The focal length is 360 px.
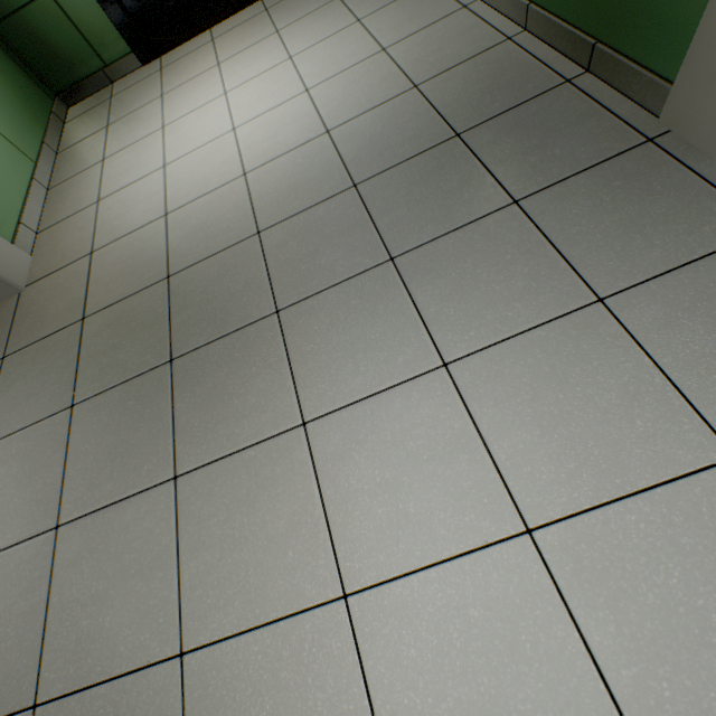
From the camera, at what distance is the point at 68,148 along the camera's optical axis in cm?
286

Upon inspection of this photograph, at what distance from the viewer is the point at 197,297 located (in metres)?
1.63

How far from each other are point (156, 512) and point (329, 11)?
330 cm

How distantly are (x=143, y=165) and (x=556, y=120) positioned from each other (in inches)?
94.8

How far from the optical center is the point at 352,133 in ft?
5.98

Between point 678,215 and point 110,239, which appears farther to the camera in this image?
point 110,239

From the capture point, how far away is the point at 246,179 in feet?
6.32

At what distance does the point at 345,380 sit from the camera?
4.00ft

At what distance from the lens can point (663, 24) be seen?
1.17 m

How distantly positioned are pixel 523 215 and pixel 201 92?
2.56m

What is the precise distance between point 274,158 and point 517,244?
1.40 m

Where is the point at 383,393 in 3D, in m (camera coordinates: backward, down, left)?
(-1.16, 0.11, -0.08)

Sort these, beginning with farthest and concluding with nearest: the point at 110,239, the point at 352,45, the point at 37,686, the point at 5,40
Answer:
the point at 5,40 > the point at 352,45 > the point at 110,239 > the point at 37,686

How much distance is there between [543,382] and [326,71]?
228cm

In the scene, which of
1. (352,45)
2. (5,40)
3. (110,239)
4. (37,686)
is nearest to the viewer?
(37,686)

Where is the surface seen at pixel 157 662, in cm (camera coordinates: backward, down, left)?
(-100, 86, 56)

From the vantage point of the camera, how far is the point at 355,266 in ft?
4.69

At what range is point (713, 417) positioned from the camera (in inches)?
34.6

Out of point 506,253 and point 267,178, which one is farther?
point 267,178

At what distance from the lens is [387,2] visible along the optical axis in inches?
92.1

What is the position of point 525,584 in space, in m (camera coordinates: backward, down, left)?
(-0.84, 0.53, -0.39)

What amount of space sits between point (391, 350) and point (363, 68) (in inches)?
73.1

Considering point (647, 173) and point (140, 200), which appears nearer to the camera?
point (647, 173)
